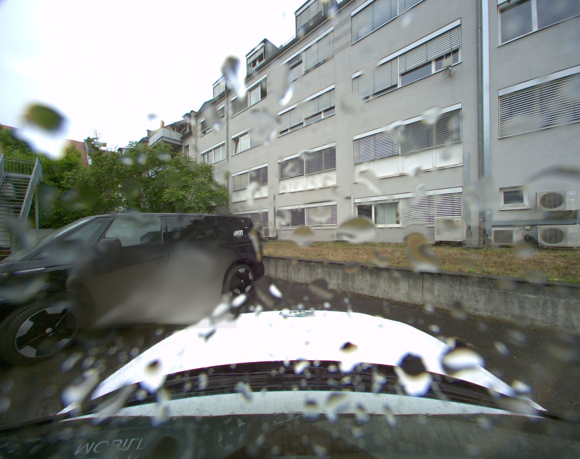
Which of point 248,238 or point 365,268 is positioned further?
point 248,238

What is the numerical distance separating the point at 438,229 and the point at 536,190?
9.26 feet

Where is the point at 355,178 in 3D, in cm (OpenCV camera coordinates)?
(309, -246, 1084)

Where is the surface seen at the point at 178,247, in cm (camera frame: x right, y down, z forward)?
(-211, 35, 395)

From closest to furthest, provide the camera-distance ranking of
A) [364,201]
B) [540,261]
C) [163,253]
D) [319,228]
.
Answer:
1. [163,253]
2. [540,261]
3. [364,201]
4. [319,228]

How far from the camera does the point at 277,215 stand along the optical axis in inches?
559

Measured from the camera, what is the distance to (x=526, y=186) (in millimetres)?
7059

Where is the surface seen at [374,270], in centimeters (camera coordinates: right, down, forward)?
(173, 90, 465)

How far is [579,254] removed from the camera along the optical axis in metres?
5.10

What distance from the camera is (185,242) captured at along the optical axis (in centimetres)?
412

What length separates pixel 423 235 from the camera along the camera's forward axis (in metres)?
8.81

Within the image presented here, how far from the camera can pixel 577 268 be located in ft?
11.9

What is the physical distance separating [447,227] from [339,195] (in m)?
4.94

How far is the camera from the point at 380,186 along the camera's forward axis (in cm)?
994

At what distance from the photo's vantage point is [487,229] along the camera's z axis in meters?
7.49

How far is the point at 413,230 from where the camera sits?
29.7ft

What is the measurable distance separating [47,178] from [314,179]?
17.4 metres

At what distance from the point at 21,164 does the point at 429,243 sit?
23.4 meters

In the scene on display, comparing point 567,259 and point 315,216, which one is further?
point 315,216

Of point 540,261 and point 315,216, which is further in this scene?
point 315,216

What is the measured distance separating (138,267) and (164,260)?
390mm

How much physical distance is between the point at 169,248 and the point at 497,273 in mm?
5664

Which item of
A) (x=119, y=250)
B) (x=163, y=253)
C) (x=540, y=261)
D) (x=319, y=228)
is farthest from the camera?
(x=319, y=228)
